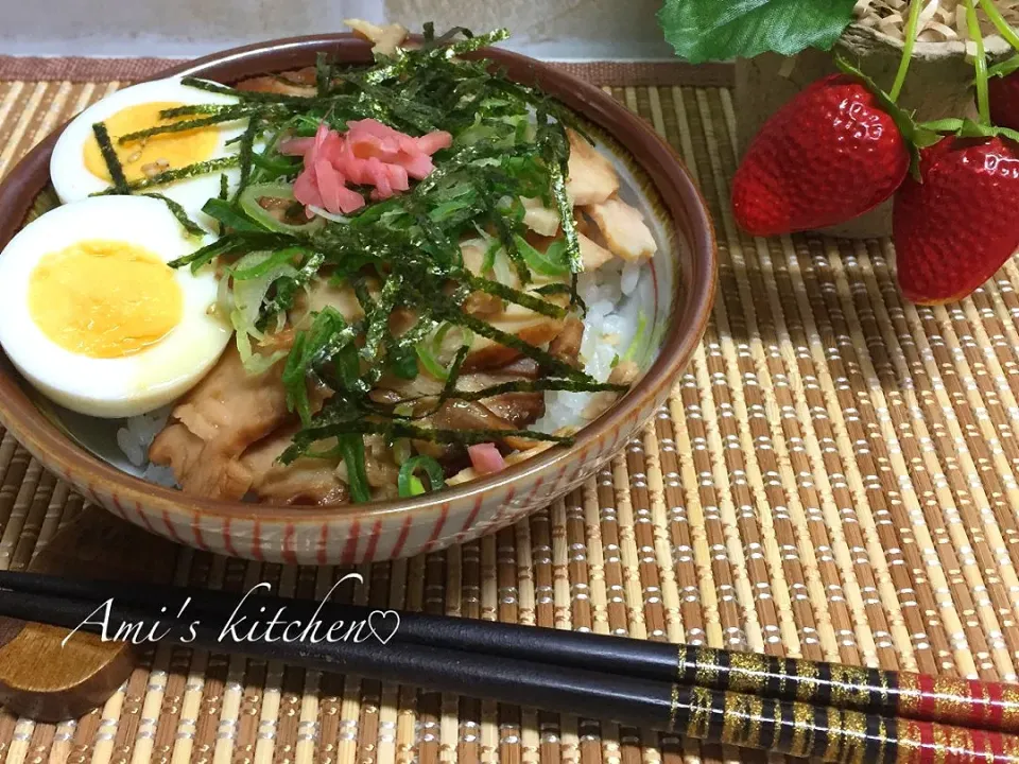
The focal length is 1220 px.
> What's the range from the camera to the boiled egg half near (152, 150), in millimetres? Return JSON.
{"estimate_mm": 282}
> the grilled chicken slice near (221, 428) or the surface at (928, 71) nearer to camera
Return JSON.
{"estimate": "grilled chicken slice near (221, 428)"}
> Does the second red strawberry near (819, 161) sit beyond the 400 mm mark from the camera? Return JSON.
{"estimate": false}
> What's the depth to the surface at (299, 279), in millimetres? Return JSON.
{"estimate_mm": 247}
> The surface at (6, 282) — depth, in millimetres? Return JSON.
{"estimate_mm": 252}
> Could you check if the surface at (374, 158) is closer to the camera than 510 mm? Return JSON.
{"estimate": true}
